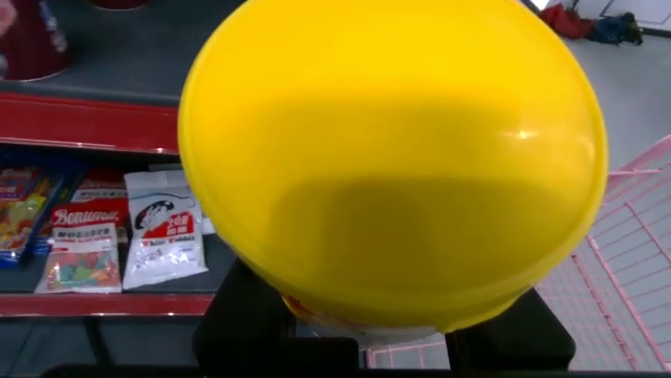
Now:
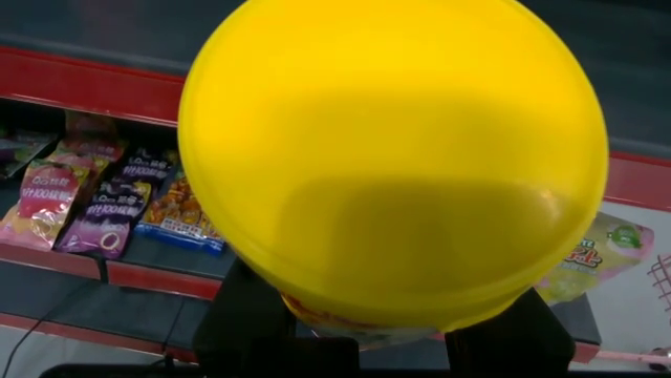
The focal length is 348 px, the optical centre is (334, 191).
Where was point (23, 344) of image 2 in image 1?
out of view
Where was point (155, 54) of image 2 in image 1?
out of view
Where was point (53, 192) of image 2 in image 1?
out of view
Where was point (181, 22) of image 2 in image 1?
out of view
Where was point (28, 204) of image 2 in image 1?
out of view
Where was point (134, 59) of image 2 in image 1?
out of view
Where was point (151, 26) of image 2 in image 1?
out of view
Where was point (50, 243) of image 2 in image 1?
out of view
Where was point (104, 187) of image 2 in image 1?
out of view
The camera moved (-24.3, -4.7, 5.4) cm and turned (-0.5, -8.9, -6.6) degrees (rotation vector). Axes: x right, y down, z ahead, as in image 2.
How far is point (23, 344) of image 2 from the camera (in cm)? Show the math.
Match in image 1: out of view, so can't triangulate
Depth by eye ≈ 89.6 cm
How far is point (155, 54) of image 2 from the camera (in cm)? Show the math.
Match in image 1: out of view, so can't triangulate
Depth by eye ≈ 27.7 cm
